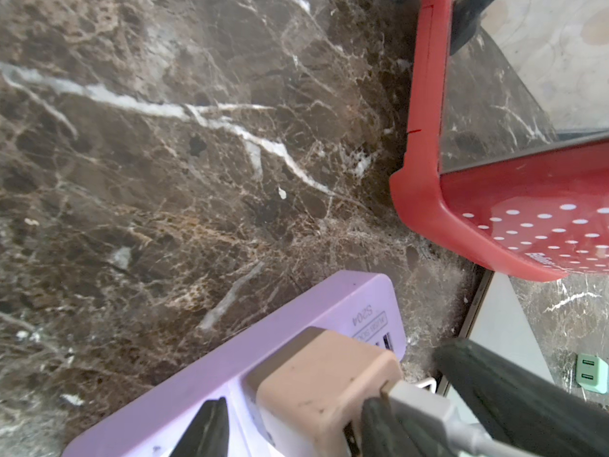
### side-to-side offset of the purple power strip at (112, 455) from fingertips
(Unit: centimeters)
Looks like 5.6 centimeters left.

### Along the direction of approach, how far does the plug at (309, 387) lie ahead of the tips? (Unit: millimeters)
Something like 9 millimeters.

